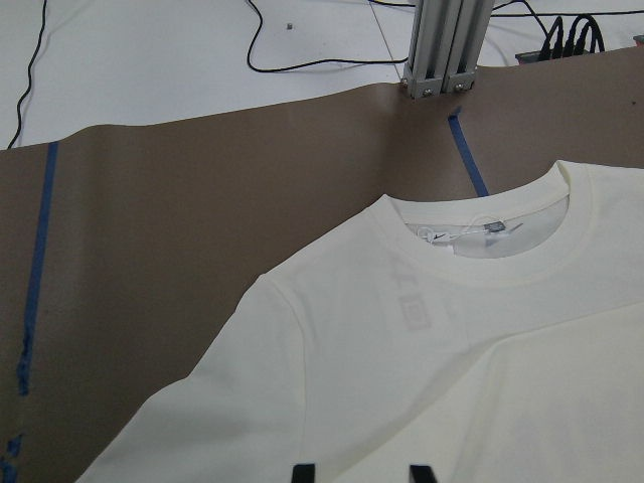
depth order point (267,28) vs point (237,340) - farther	point (267,28)
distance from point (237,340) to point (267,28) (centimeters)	54
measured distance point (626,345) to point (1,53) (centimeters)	89
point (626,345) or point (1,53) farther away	point (1,53)
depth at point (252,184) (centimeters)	44
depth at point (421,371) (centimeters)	34
